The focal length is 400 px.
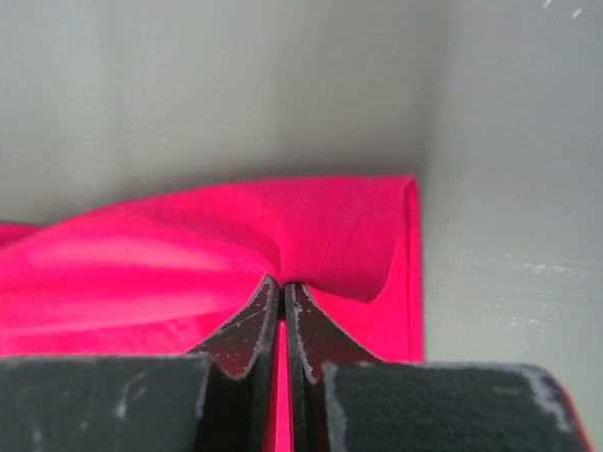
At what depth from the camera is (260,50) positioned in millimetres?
219

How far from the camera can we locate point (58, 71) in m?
0.277

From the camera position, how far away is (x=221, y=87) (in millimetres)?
233

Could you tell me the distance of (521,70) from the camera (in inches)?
6.98

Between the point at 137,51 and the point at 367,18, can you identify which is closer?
the point at 367,18

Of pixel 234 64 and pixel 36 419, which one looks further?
pixel 234 64

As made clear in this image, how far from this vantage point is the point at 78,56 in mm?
267

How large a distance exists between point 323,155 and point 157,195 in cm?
12.3

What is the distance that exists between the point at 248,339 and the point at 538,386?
61 millimetres

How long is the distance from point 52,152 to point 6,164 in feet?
0.193

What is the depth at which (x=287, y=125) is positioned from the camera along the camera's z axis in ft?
0.733

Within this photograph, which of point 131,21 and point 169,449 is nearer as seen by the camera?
point 169,449

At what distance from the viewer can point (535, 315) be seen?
0.200 m

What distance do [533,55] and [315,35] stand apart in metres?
0.103

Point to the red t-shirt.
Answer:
(173,243)

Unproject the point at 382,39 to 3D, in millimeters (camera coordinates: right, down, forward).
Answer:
(40, -92, 195)

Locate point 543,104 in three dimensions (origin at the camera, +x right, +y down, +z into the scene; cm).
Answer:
(10.8, -5.4, 17.7)

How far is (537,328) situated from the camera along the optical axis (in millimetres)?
201
